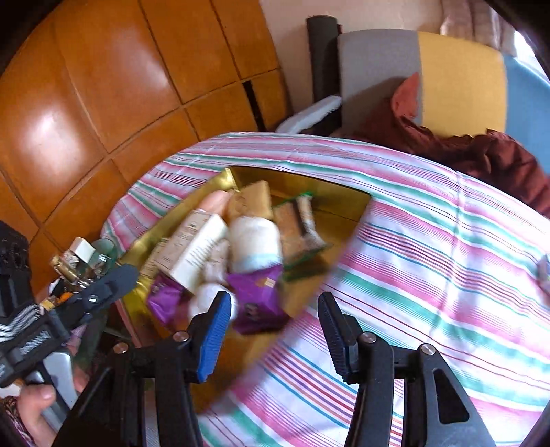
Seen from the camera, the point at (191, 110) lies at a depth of 0.773 metres.
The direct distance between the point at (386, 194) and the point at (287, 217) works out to 0.156 metres.
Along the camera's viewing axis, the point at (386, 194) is 0.275 metres out.
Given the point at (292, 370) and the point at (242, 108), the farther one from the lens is the point at (242, 108).
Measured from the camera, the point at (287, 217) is 0.255 metres away.
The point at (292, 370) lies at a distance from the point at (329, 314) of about 0.107 metres.
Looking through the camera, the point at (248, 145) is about 0.543 metres away.
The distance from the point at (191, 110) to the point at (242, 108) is 0.313 metres.
